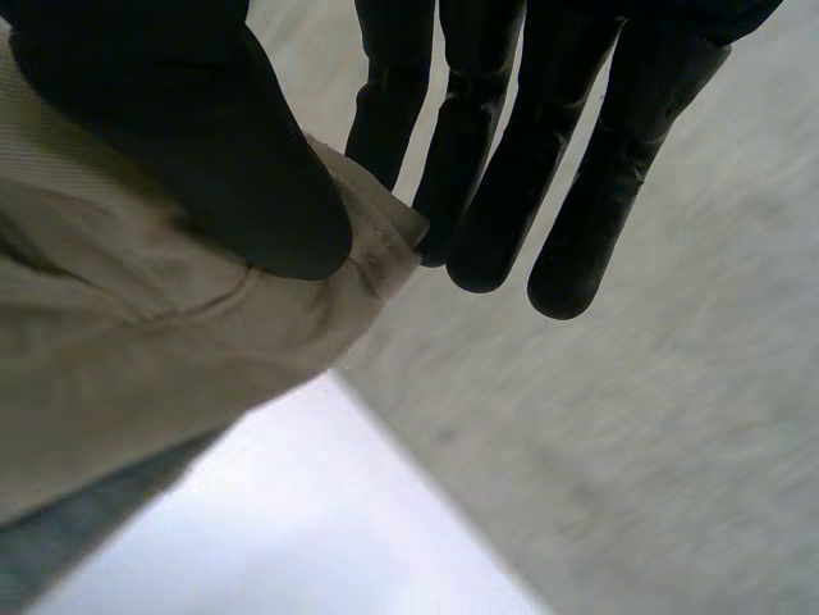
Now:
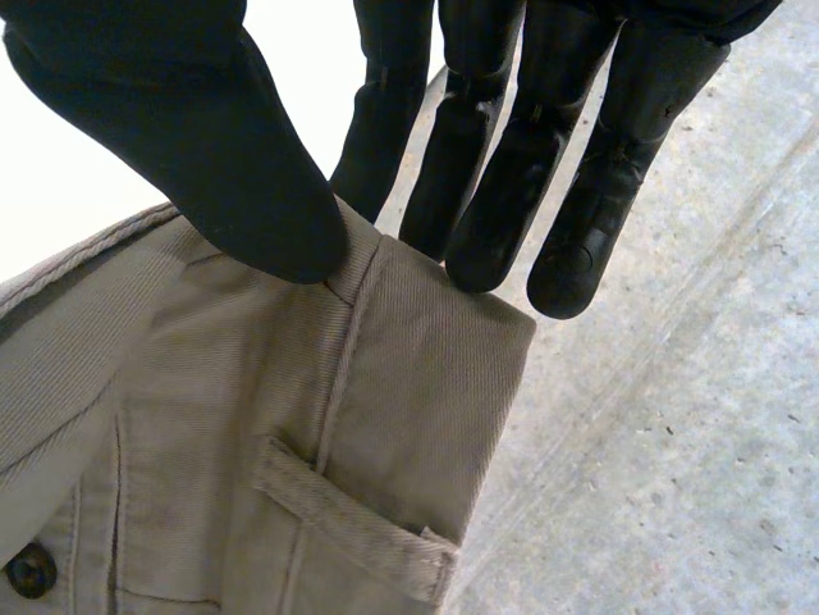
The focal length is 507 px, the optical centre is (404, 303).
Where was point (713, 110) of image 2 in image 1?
out of view
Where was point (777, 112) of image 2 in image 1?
out of view
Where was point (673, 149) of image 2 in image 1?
out of view
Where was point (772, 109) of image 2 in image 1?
out of view
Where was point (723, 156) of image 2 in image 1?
out of view
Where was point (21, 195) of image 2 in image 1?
out of view
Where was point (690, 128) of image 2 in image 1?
out of view
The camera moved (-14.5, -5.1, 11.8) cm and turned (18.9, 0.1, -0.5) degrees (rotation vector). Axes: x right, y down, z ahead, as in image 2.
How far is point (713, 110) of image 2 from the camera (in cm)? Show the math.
Match in image 1: out of view, so can't triangulate
Depth by eye: about 70.6 cm
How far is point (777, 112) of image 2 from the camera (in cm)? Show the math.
Match in image 1: out of view, so can't triangulate
Depth by eye: about 67.1 cm
